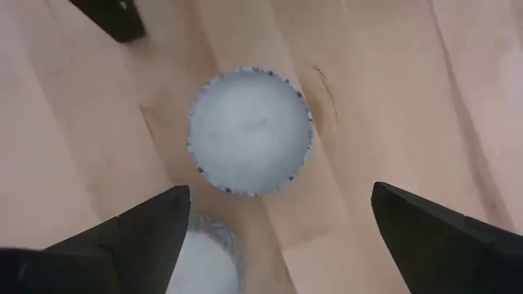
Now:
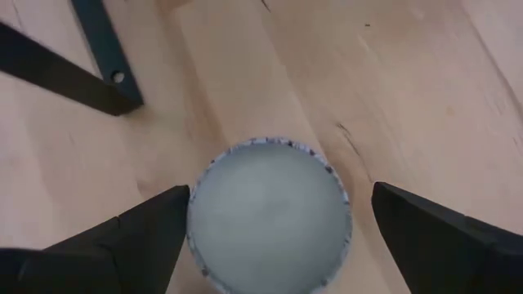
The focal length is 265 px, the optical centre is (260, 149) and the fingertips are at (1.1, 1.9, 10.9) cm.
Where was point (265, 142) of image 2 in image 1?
[252, 70]
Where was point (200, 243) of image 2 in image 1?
[196, 149]
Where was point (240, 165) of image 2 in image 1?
[231, 88]
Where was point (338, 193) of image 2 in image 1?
[304, 112]
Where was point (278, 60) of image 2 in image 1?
[269, 8]
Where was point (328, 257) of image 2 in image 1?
[293, 160]
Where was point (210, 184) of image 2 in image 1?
[205, 102]
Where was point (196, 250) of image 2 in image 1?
[193, 154]
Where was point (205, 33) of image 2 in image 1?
out of view
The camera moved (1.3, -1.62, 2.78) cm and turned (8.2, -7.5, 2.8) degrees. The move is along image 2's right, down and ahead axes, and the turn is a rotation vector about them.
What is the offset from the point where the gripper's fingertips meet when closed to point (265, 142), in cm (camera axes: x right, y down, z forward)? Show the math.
In image 1: (252, 70)
Lens distortion: small
Without the rotation = (252, 70) rotated by (-8.2, 7.5, -2.8) degrees = (284, 109)
Disparity in y = 109 − 142 = -33 px
Pixels from centre = 109 − 149 = -40 px
Depth = (focal length × move down − pixels from centre × move ahead) ÷ disparity = (265 × (-1.62) − (-40) × 2.78) ÷ (-33) = (-429.3 − (-111.2)) ÷ (-33) = -318.1 ÷ (-33) = 9.6 cm
Right of the camera = (x − centre x) × depth ÷ focal length = (265 − 260) × 9.6 ÷ 265 = 0.2 cm
Down from the camera = (y − centre y) × depth ÷ focal length = (142 − 149) × 9.6 ÷ 265 = -0.3 cm
From the fingertips = (right, down, depth) − fingertips = (0.2, -0.3, 9.6) − (1.1, 1.9, 10.9) = (-0.9, -2.2, -1.3) cm
Between the fingers? no
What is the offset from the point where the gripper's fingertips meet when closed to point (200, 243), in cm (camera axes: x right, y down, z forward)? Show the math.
In image 1: (196, 149)
Lens distortion: small
Without the rotation = (196, 149) rotated by (-8.2, 7.5, -2.8) degrees = (232, 189)
Disparity in y = 189 − 243 = -54 px
Pixels from centre = 189 − 149 = 40 px
Depth = (focal length × move down − pixels from centre × move ahead) ÷ disparity = (265 × (-1.62) − 40 × 2.78) ÷ (-54) = (-429.3 − 111.2) ÷ (-54) = -540.5 ÷ (-54) = 10.0 cm
Right of the camera = (x − centre x) × depth ÷ focal length = (200 − 260) × 10.0 ÷ 265 = -2.3 cm
Down from the camera = (y − centre y) × depth ÷ focal length = (243 − 149) × 10.0 ÷ 265 = 3.5 cm
From the fingertips = (right, down, depth) − fingertips = (-2.3, 3.5, 10.0) − (1.1, 1.9, 10.9) = (-3.4, 1.6, -0.9) cm
Between the fingers? maybe
